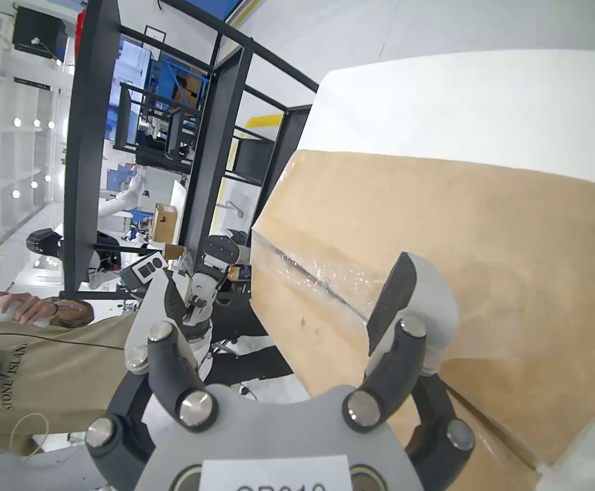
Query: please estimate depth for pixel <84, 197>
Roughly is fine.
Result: 58 cm
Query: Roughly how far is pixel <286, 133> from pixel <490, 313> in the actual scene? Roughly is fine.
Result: 103 cm
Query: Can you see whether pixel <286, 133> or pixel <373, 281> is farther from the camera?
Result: pixel <286, 133>
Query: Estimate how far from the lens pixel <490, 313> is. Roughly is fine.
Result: 11 cm
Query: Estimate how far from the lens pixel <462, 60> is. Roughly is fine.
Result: 27 cm
